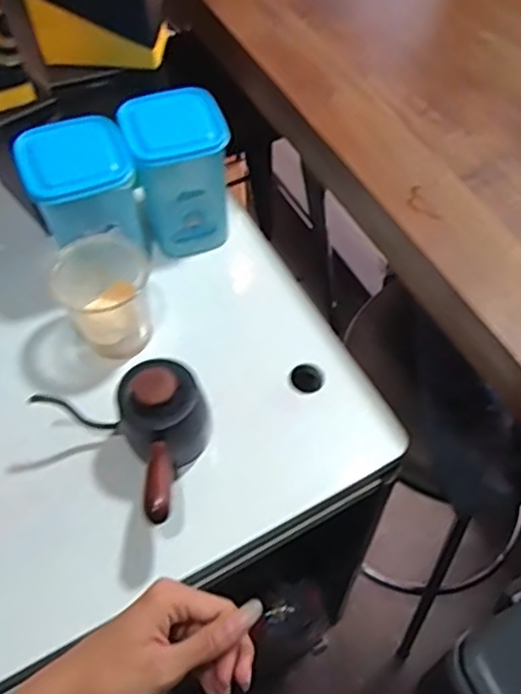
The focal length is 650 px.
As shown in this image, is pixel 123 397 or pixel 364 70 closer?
pixel 123 397

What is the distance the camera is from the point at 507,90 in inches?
24.88

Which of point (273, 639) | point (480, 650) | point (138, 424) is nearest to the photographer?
point (138, 424)

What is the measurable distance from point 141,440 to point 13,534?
152 mm

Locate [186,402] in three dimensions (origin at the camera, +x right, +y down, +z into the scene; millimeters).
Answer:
(-60, 46, 544)

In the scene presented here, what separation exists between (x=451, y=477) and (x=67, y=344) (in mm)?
451

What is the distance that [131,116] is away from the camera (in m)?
0.639

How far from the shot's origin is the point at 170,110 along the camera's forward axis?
64.1cm

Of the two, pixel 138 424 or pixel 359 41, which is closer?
pixel 138 424

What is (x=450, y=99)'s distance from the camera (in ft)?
2.033

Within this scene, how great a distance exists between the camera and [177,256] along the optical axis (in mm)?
728

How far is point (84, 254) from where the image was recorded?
0.616 m

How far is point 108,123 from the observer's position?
62.4 centimetres

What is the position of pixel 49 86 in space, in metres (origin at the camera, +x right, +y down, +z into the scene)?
(-0.202, -0.252, 0.632)

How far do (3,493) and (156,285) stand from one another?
24.5cm

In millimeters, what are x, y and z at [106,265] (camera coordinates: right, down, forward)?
(-148, -80, 638)

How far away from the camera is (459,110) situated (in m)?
0.609

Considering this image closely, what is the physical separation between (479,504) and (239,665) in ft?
1.336

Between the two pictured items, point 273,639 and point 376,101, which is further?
point 273,639

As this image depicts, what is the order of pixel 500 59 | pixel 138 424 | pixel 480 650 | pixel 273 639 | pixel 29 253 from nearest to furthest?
pixel 138 424
pixel 480 650
pixel 500 59
pixel 29 253
pixel 273 639

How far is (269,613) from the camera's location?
1017 mm

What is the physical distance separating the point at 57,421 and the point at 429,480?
433 mm

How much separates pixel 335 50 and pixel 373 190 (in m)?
0.211
